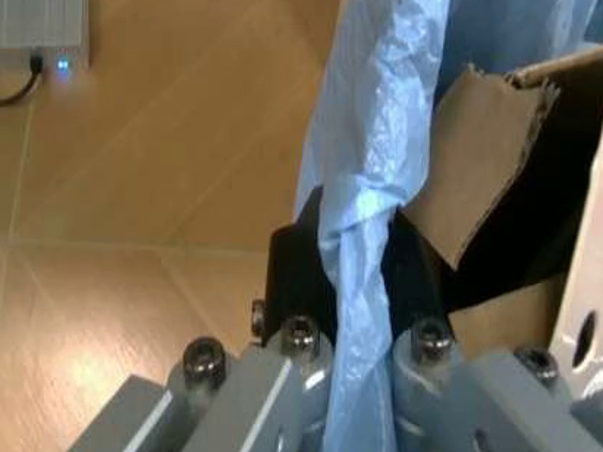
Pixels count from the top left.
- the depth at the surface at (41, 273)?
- 63.4 centimetres from the camera.
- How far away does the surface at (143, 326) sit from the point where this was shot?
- 64.2 centimetres, roughly.
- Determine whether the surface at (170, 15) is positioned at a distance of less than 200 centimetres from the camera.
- Yes.
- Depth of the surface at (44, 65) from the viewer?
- Estimated at 69.7 centimetres.
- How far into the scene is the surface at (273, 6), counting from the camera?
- It's roughly 80.2 centimetres from the lens.
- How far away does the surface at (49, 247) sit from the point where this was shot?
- 64.4 centimetres or so.
